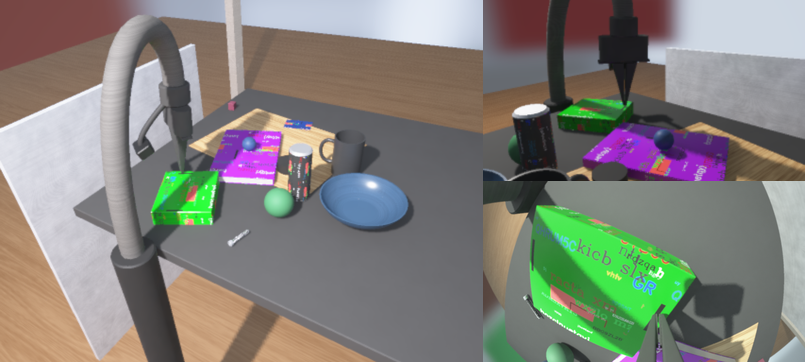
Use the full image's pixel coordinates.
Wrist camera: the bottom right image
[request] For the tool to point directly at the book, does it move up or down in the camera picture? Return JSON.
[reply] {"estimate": "down"}
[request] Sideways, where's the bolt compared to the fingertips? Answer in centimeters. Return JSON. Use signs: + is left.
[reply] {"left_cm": 24.1}
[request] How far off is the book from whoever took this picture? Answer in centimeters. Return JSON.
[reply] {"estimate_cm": 16.9}
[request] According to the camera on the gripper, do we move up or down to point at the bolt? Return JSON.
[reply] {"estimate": "down"}
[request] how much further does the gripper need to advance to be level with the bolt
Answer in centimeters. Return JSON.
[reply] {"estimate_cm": 3.8}
